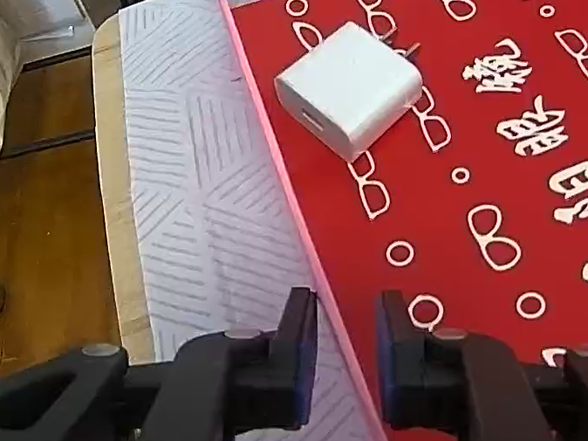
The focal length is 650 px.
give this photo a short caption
a robot gripper reaches over a table toward a white charger on a red patterned cloth.

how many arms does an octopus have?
eight

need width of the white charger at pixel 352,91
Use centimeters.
4.7 cm

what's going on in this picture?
a black two-fingered gripper is above a table where a white plug-in charger sits on a red cloth printed with glasses and circles.

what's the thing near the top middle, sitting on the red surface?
a white charger plug

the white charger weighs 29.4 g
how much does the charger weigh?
29.4 g

